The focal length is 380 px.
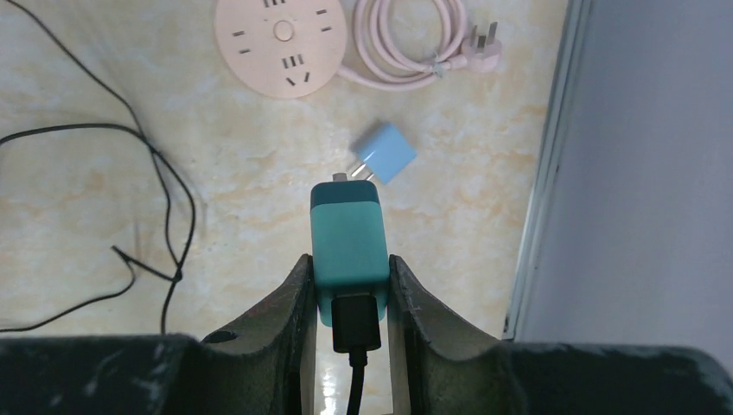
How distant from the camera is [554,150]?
1.355ft

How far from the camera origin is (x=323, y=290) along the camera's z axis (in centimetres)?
12.3

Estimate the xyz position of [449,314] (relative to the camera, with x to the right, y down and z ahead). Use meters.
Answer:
(0.020, 0.026, 0.092)

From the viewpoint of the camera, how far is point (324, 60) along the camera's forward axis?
0.302 m

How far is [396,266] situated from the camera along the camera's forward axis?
0.431 ft

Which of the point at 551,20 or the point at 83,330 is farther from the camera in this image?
the point at 551,20

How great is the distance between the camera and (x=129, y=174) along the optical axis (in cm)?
31.4

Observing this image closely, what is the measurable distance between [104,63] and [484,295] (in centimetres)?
43.6

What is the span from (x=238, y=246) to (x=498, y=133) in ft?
0.942

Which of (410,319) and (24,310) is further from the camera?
(24,310)

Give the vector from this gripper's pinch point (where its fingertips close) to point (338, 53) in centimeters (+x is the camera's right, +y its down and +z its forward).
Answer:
(-1.9, -14.8, 15.4)

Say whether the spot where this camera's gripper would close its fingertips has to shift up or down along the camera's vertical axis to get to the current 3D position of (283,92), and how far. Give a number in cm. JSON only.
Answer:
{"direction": "up", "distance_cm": 11.6}

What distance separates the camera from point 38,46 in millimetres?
276

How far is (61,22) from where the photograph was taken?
275mm

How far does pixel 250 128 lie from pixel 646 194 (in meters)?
0.380

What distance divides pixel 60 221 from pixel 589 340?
542mm

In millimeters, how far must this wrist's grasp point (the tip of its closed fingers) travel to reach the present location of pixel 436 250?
275

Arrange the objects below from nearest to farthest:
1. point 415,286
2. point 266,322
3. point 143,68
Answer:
1. point 266,322
2. point 415,286
3. point 143,68

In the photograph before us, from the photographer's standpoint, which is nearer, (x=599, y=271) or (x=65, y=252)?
(x=65, y=252)

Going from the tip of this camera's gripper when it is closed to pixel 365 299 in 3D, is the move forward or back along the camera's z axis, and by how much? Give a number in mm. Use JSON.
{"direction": "back", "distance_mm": 28}

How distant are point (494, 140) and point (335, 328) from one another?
33.0 cm

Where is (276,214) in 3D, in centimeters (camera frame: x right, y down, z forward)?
(-8.6, 0.5, 35.5)

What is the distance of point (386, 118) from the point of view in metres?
0.357

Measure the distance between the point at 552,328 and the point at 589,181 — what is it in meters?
0.192

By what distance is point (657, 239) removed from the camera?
349 millimetres

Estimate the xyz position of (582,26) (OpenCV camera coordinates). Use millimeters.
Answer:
(221, -189, 380)

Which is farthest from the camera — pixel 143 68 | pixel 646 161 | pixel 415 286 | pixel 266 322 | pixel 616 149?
pixel 616 149
